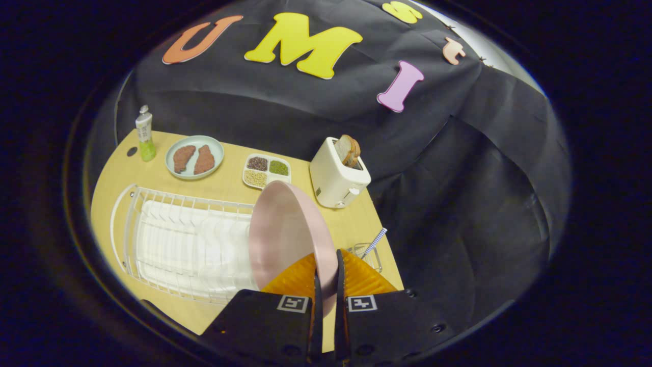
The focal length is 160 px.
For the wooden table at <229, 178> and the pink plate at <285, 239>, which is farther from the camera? wooden table
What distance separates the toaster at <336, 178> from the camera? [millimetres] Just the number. 472
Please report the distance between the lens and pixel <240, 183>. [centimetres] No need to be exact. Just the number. 46
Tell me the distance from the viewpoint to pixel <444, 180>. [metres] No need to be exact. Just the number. 0.73
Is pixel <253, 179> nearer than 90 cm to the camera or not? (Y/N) Y
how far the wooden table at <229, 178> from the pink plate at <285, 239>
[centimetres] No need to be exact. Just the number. 36
